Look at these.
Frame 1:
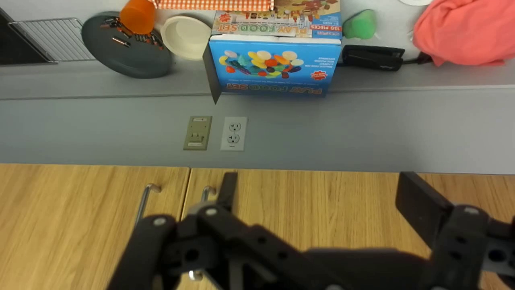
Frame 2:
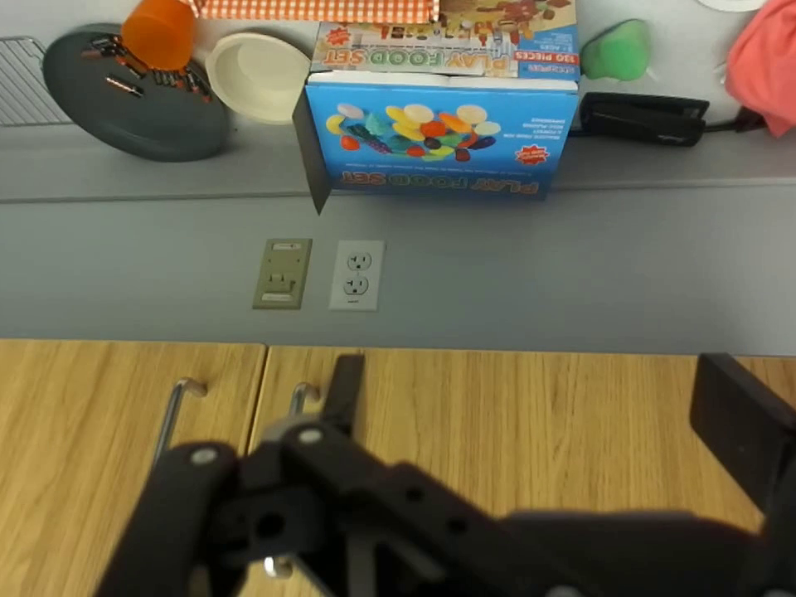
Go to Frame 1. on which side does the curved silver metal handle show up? left
